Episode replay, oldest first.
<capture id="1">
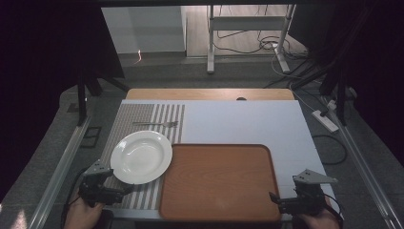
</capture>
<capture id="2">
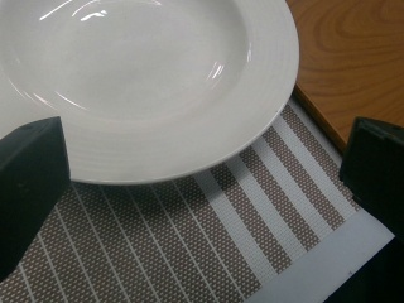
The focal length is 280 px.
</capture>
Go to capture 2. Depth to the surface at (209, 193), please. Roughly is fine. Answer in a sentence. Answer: The estimated depth of the surface at (209, 193) from the camera is 166 millimetres.
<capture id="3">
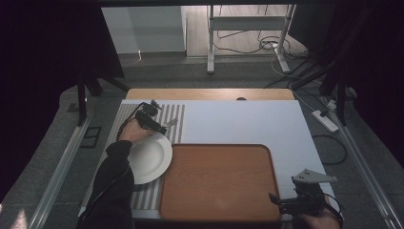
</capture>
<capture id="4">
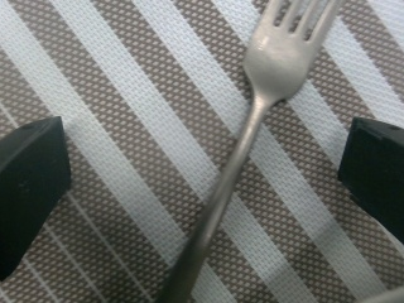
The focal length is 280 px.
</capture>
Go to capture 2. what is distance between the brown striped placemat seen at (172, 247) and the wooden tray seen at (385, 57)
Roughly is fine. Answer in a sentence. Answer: The segment joining the brown striped placemat seen at (172, 247) and the wooden tray seen at (385, 57) has a length of 229 millimetres.
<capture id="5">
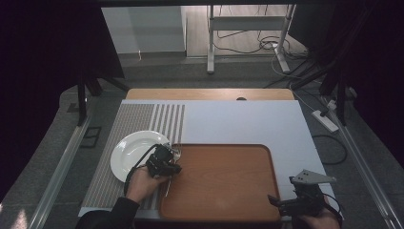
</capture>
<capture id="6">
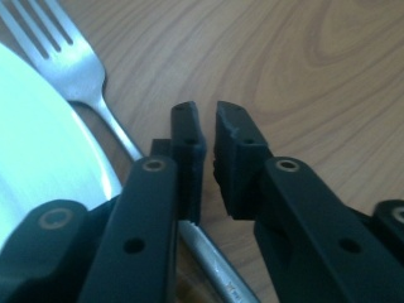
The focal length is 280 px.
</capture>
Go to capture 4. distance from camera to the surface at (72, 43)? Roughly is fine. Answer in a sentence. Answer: The depth of the surface at (72, 43) is 89 millimetres.
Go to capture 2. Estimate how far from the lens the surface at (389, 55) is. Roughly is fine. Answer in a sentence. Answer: The camera sees the surface at (389, 55) at a depth of 236 millimetres.
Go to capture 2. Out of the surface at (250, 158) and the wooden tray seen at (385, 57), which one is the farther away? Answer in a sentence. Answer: Between the surface at (250, 158) and the wooden tray seen at (385, 57), the object deeper in the scene is the wooden tray seen at (385, 57).
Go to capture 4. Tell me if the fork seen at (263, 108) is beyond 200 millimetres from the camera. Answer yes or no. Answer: no
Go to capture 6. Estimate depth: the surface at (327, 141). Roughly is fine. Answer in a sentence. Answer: The depth of the surface at (327, 141) is 138 millimetres.
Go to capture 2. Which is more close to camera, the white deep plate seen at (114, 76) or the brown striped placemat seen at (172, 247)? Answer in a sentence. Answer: Of the white deep plate seen at (114, 76) and the brown striped placemat seen at (172, 247), the lower depth value goes to the brown striped placemat.
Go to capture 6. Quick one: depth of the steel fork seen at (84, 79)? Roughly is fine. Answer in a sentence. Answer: Along the camera's viewing axis, the steel fork seen at (84, 79) is 113 millimetres out.
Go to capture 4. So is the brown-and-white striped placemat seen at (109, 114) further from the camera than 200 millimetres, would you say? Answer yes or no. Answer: no
